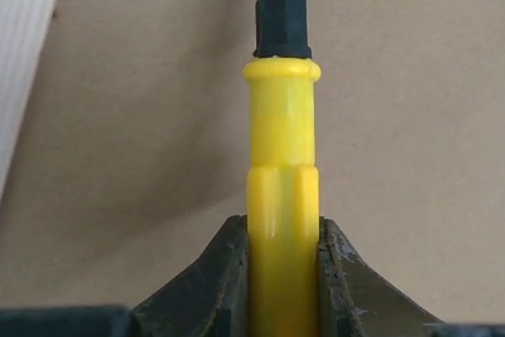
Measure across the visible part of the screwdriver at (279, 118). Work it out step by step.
Actual span: about 1.5 cm
Edge pixels: (250, 118), (313, 118)
Span in pixels = 313 - 250 = 63 px
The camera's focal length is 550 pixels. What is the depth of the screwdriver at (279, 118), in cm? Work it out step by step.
Distance from the camera = focal length * actual span / span in pixels = 550 * 1.5 / 63 = 13.1 cm
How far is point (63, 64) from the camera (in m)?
0.136
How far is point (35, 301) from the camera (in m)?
0.146
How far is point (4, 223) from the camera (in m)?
0.138
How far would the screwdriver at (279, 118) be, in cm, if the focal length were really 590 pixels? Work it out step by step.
Distance from the camera = focal length * actual span / span in pixels = 590 * 1.5 / 63 = 14.0 cm
